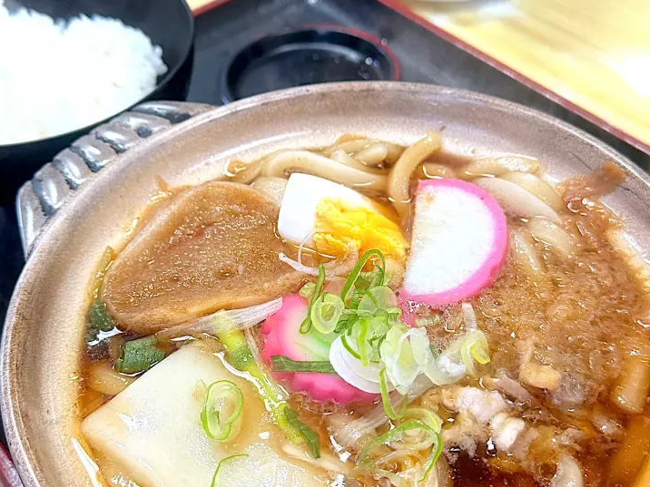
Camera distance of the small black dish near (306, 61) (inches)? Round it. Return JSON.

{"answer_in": 17}

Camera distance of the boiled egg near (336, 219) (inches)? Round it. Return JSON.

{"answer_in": 11}

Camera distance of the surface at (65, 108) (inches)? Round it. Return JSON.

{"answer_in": 16}

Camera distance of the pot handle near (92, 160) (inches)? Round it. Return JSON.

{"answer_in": 12}

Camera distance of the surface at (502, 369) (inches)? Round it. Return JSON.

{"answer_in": 10}

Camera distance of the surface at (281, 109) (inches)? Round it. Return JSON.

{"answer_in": 12}

